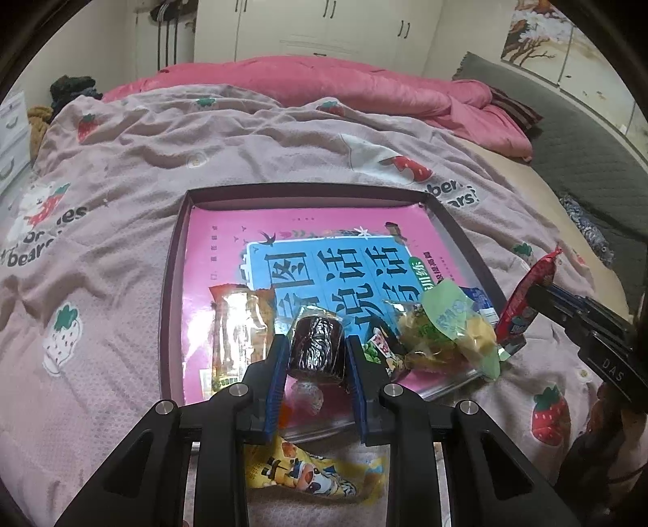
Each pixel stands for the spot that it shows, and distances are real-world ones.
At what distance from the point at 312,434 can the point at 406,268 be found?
0.182 m

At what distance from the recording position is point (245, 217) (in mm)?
243

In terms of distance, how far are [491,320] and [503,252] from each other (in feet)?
0.573

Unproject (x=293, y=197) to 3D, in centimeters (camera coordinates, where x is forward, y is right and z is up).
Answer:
(26.1, -2.8, 8.7)

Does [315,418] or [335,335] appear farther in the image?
[315,418]

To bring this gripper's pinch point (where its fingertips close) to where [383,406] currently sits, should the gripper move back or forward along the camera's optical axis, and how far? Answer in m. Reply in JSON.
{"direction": "back", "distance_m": 0.057}

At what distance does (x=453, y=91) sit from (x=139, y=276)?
155.1cm

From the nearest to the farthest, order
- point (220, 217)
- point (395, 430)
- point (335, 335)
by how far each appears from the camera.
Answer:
point (395, 430) < point (335, 335) < point (220, 217)

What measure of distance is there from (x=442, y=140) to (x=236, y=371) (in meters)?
0.628

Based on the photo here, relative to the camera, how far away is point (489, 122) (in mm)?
845

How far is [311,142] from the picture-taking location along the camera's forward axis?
1.137 ft

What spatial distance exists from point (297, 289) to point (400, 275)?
0.103 metres

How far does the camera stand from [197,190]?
22.0cm

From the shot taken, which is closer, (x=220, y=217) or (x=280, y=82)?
(x=220, y=217)

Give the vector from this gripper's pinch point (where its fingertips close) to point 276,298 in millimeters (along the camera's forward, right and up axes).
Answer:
(58, -32, 19)

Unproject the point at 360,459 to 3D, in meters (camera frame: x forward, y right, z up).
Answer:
(0.133, 0.027, -0.120)

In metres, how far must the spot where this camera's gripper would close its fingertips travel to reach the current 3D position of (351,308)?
0.078

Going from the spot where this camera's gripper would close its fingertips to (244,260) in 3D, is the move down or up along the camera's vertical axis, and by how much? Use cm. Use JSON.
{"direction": "up", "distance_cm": 5.0}

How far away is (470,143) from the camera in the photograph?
71.9 centimetres

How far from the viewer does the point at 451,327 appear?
0.523 feet

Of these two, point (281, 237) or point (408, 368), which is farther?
point (281, 237)

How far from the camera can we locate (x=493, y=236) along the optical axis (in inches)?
11.96

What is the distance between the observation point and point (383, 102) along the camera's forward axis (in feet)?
1.920

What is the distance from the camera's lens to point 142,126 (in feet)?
0.979

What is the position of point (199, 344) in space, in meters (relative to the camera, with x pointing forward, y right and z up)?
(0.160, -0.085, -0.047)

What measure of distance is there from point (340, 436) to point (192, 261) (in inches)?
7.10

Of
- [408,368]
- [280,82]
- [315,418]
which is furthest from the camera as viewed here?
[280,82]
